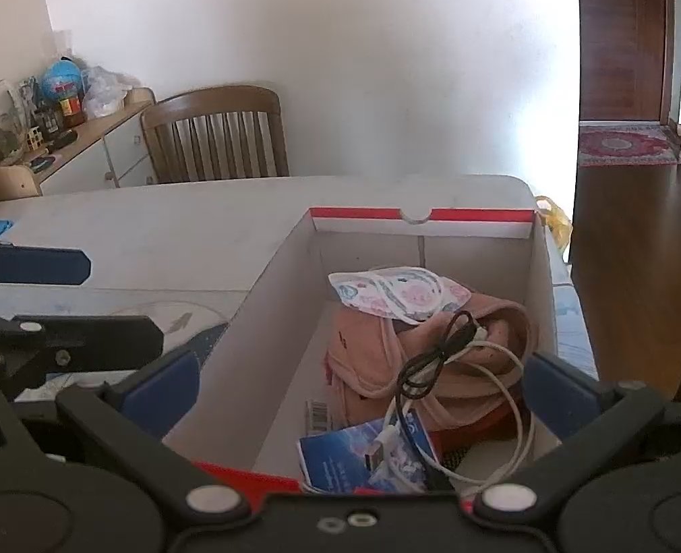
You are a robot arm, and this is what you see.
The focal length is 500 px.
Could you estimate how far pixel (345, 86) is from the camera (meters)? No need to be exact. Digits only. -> 1.4
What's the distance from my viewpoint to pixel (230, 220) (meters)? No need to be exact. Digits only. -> 0.7
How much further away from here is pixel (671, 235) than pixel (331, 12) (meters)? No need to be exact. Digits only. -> 0.5
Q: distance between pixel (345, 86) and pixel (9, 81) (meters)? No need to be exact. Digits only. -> 1.0
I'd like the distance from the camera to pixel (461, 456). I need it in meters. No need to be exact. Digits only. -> 0.3
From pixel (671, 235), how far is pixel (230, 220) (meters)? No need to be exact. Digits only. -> 1.8
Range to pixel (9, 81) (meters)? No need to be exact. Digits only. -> 1.2
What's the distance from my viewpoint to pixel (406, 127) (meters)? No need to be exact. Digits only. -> 1.4
